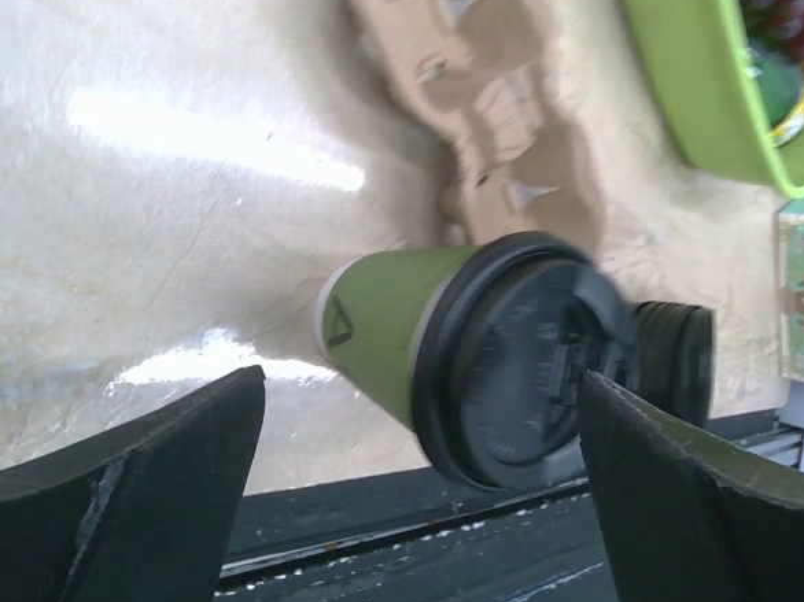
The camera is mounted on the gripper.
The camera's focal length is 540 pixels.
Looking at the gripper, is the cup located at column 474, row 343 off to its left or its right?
right
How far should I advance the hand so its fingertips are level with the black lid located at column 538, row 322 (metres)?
0.026 m
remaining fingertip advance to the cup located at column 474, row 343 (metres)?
0.013 m
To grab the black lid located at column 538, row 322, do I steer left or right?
right
